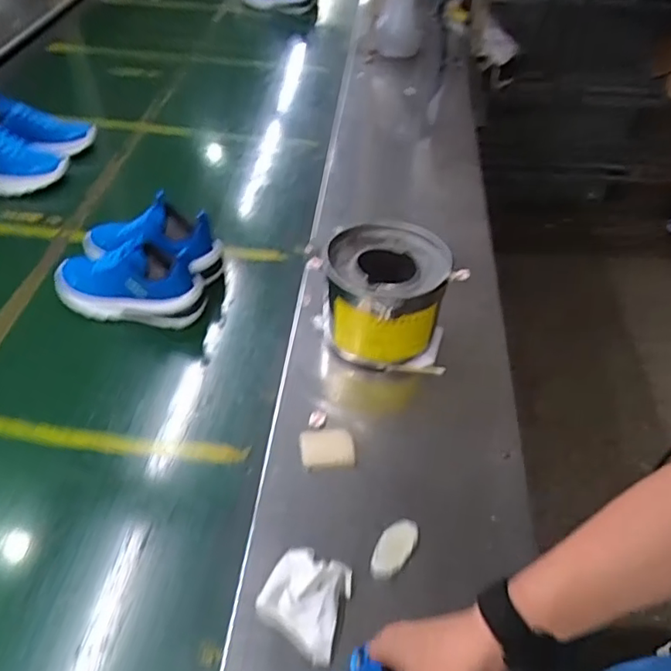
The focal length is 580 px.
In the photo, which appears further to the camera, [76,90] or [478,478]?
[76,90]

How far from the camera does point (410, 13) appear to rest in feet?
4.113

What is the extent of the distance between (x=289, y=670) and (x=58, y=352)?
50.1 centimetres

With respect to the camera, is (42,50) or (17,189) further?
(42,50)

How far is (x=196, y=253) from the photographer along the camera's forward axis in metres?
0.773

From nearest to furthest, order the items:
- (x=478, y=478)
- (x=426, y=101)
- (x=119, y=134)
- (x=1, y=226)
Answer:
(x=478, y=478) → (x=1, y=226) → (x=119, y=134) → (x=426, y=101)

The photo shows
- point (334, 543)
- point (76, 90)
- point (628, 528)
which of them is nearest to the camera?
point (628, 528)

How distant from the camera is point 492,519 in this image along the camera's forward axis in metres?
0.556

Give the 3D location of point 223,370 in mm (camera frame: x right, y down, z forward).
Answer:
(-138, 43, 713)

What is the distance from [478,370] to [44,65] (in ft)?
4.460

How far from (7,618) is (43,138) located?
2.505ft

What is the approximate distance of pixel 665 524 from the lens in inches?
13.47

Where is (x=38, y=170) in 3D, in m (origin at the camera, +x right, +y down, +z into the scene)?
(-0.484, -0.269, 0.945)

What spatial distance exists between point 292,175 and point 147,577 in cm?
68.1

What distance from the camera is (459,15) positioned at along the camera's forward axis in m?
1.484

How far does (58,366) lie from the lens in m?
0.761

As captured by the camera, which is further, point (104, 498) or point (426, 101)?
point (426, 101)

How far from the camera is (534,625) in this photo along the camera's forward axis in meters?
0.376

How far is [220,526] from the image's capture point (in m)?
0.576

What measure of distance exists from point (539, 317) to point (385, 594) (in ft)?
4.892

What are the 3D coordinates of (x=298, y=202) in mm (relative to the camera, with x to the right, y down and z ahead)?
(-65, -238, 1036)

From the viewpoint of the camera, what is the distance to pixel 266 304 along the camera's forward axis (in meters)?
0.792

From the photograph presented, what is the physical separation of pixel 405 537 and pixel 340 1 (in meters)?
2.152
